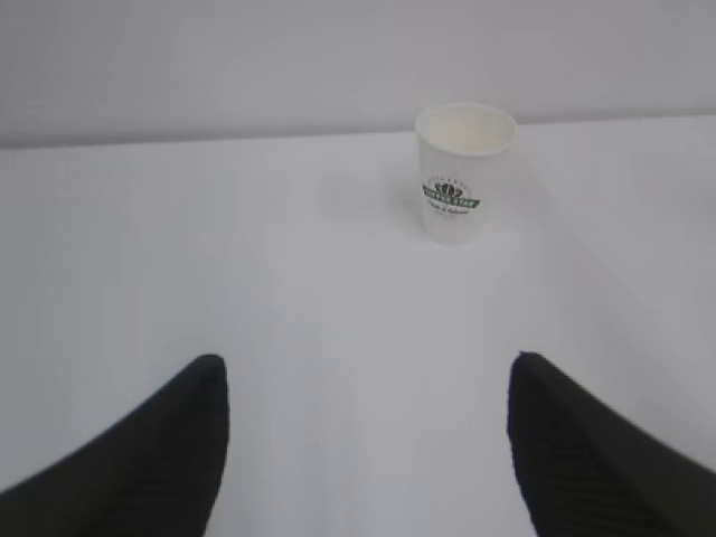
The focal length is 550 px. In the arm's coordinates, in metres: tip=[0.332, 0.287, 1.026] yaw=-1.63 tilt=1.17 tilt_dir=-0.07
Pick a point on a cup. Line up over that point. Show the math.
Cup: at (461, 170)
Spot straight below the gripper: below the image
Gap right in the image: about 0.091 m
Gap up in the image: about 0.331 m
Image right, in the arm's axes = (cos(yaw), sin(yaw)) = (cos(-1.63), sin(-1.63)) = (-0.059, -0.998)
Image up, in the arm's axes = (-sin(yaw), cos(yaw)) = (0.998, -0.059)
Move = gap right * image right + gap up * image up = 0.091 * (-0.059, -0.998) + 0.331 * (0.998, -0.059) = (0.325, -0.110) m
Target = tip + move = (0.332, 0.287) + (0.325, -0.110) = (0.657, 0.177) m
Length of the move = sqrt(0.325^2 + (-0.110)^2) = 0.343 m
Lined up before the move (within 0.02 m)? 0.343 >= 0.02, so no
